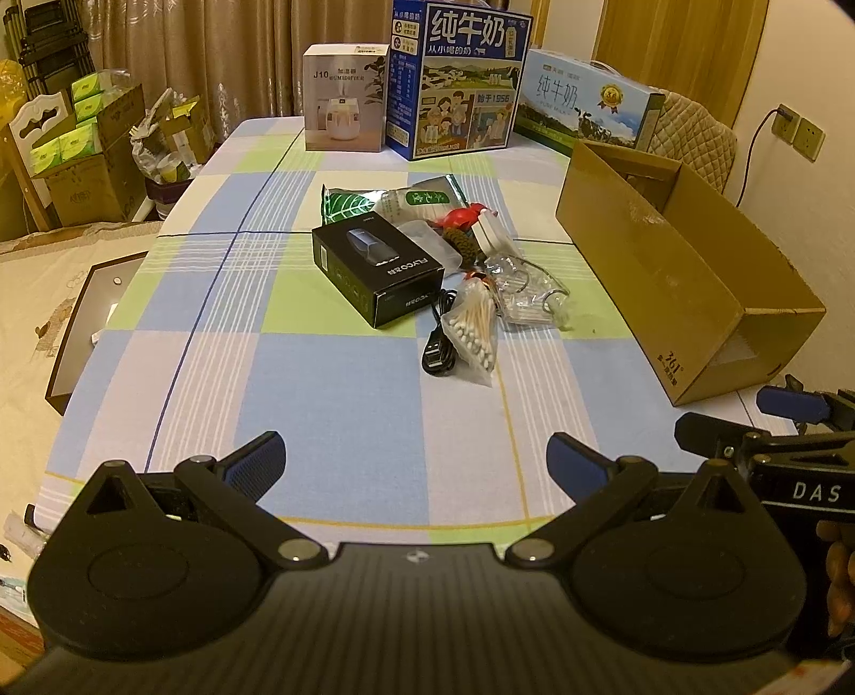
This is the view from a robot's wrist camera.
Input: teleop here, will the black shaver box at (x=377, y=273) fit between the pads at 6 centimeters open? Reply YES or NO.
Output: NO
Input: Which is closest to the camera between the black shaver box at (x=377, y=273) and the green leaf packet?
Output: The black shaver box
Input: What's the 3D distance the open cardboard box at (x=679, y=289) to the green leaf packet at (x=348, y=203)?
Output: Approx. 37.7 centimeters
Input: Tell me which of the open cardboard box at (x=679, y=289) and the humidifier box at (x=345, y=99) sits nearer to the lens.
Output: The open cardboard box
